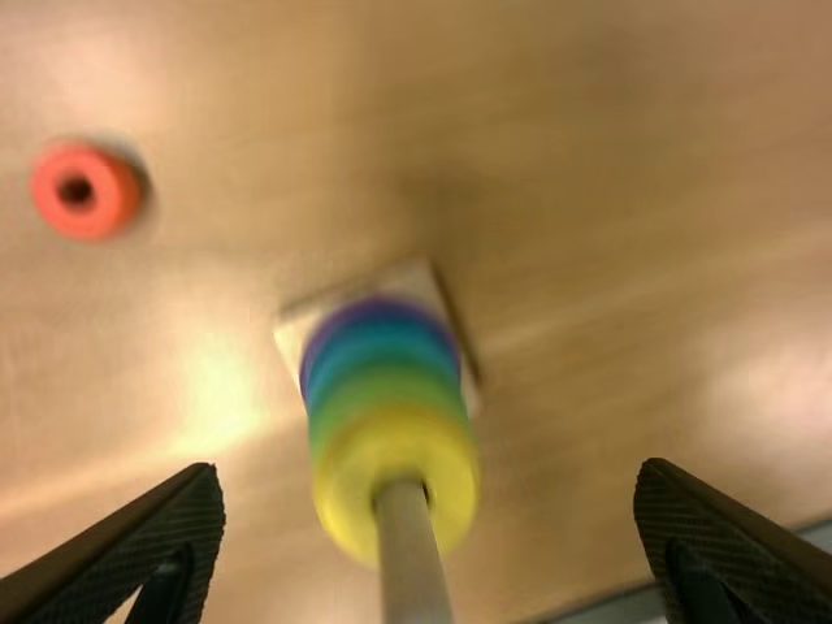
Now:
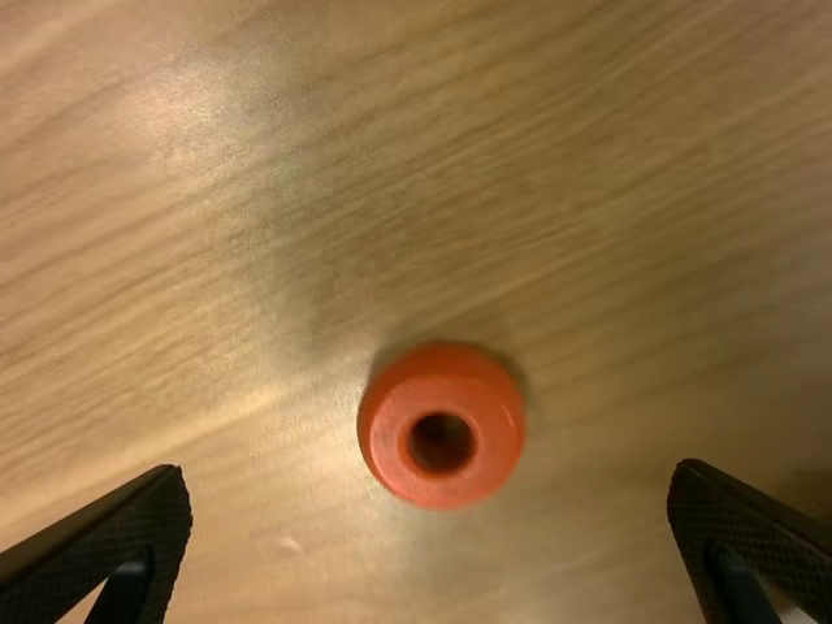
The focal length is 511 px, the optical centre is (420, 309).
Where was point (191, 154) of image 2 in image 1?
out of view
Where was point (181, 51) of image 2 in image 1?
out of view
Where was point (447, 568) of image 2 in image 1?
[99, 301]
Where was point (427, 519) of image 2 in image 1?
[87, 264]
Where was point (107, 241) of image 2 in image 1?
out of view
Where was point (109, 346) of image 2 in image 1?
out of view
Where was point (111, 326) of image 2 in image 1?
out of view
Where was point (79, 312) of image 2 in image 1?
out of view
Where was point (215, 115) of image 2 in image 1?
out of view
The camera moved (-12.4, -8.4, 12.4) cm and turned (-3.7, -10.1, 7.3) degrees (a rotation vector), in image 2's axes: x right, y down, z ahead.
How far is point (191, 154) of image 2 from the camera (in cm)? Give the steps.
Match in image 1: out of view, so can't triangulate
Depth ≈ 12.8 cm
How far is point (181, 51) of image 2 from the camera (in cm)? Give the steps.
Match in image 1: out of view, so can't triangulate
Depth ≈ 12.2 cm
